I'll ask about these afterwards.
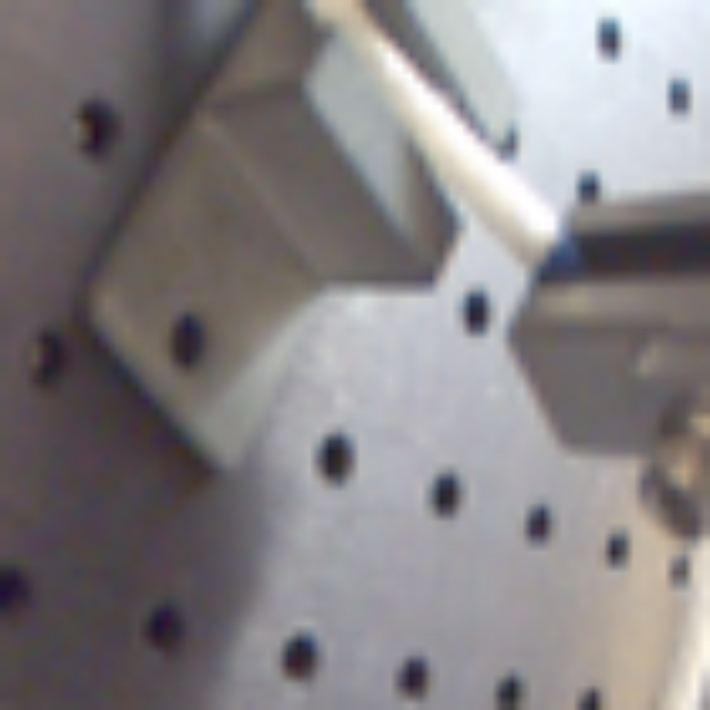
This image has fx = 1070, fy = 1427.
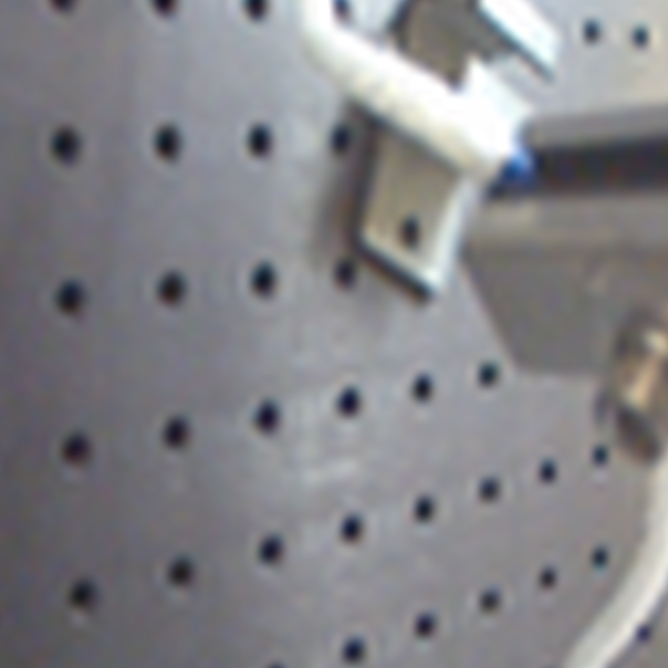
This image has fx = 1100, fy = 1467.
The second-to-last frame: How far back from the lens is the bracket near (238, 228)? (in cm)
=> Close to 15.0 cm.
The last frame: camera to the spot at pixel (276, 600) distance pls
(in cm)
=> I'd estimate 26.0 cm.
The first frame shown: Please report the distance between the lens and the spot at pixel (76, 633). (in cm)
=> About 14.2 cm.
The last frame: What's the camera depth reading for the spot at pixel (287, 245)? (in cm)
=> Estimated at 25.8 cm.
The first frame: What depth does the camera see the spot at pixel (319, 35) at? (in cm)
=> It's roughly 13.3 cm from the lens.
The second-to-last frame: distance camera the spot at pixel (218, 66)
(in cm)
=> Roughly 15.1 cm from the viewpoint.
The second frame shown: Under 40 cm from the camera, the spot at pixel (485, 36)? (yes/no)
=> yes
